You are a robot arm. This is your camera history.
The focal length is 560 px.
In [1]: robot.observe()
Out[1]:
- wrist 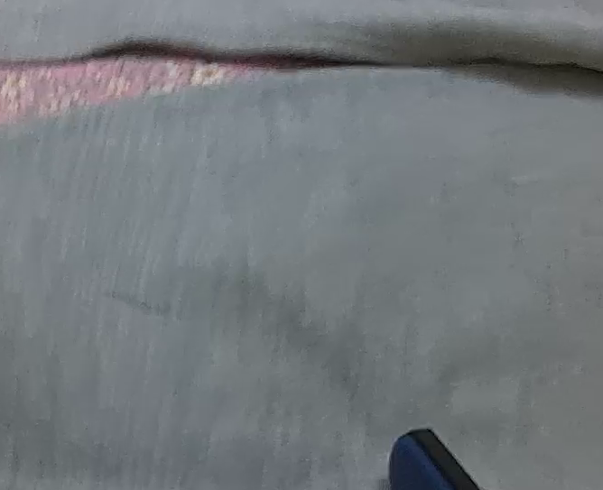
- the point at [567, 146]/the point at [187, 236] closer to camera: point at [187, 236]
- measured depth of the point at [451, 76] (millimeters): 191
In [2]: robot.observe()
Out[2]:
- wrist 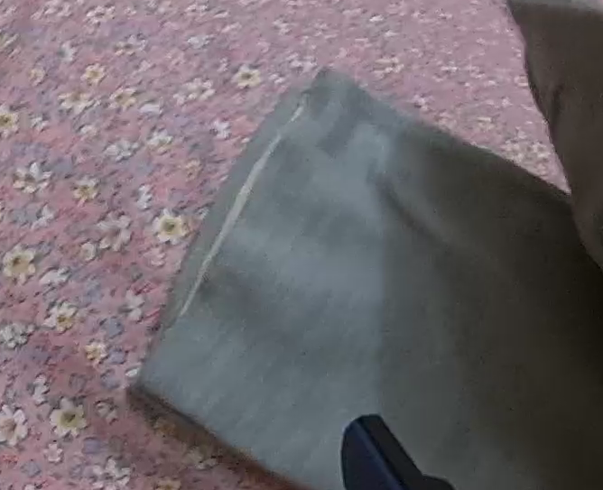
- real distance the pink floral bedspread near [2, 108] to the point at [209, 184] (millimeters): 77
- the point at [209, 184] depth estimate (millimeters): 179
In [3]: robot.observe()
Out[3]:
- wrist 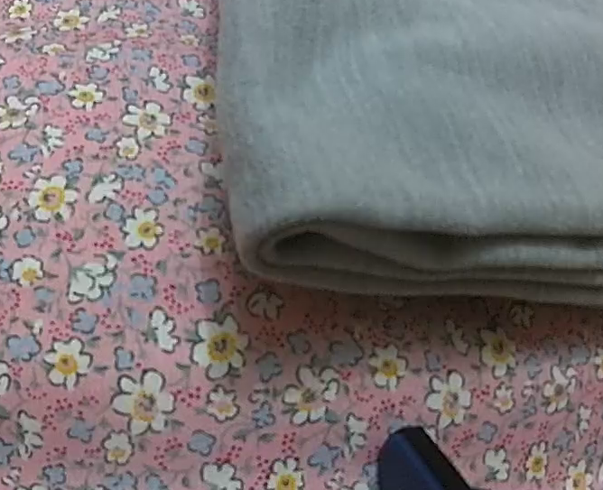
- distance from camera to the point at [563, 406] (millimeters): 148
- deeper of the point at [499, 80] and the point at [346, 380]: point at [499, 80]
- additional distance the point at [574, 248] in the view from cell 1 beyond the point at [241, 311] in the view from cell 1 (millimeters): 24
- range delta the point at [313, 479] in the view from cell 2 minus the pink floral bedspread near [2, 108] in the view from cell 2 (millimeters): -25
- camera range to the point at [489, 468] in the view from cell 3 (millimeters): 133
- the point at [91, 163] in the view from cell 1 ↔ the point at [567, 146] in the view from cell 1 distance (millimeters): 159
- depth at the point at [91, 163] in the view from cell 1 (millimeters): 150
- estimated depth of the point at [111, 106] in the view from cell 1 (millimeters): 165
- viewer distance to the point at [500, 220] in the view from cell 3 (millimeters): 126
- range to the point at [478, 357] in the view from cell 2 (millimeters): 167
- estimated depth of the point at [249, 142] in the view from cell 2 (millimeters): 189
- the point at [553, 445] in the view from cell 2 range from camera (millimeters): 160
